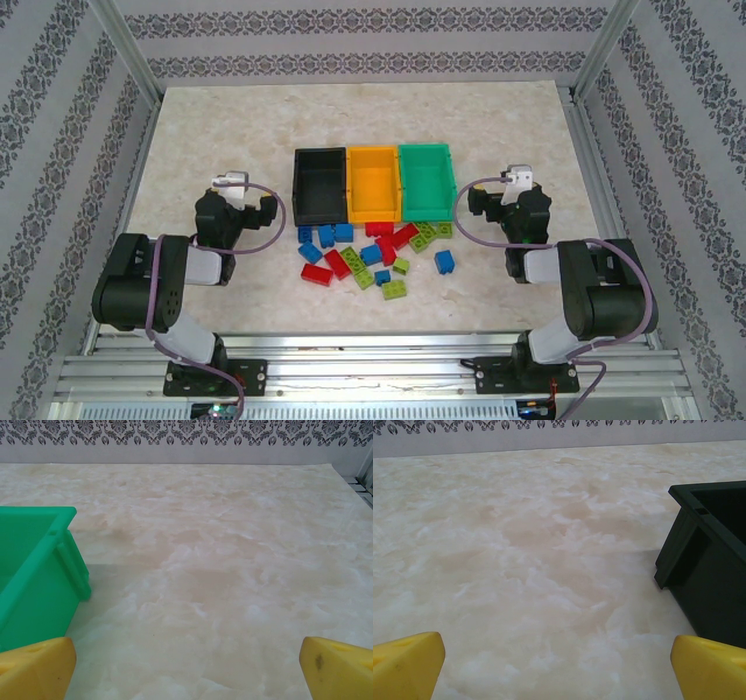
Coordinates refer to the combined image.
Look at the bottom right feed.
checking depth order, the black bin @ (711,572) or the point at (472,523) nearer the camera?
the black bin @ (711,572)
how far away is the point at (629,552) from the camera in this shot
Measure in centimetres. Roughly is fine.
23 centimetres
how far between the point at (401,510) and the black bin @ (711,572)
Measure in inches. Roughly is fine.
13 inches
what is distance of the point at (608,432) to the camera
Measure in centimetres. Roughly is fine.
41 centimetres
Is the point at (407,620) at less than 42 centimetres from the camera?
yes
